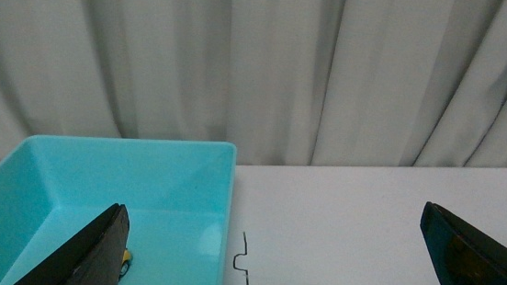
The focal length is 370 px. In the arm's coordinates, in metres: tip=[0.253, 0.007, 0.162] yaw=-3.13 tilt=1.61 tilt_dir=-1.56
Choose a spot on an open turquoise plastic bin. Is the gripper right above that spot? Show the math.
Open turquoise plastic bin: at (182, 179)
Spot straight below the gripper: below the image
Error right in the image ≈ -0.068 m
Error up in the image ≈ 0.278 m
Image right, in the arm's axes = (cos(yaw), sin(yaw)) = (cos(-3.13), sin(-3.13)) = (-1.000, -0.012)
Image up, in the arm's axes = (-sin(yaw), cos(yaw)) = (0.012, -1.000)
Move = error right × image right + error up × image up = -0.068 × (-1.000, -0.012) + 0.278 × (0.012, -1.000) = (0.071, -0.277) m
New position = tip + move = (0.253, 0.007) + (0.071, -0.277) = (0.324, -0.270) m
Distance to move = √(0.071² + (-0.277)²) = 0.286 m
Lined up (within 0.02 m)? 0.286 ≥ 0.02, so no
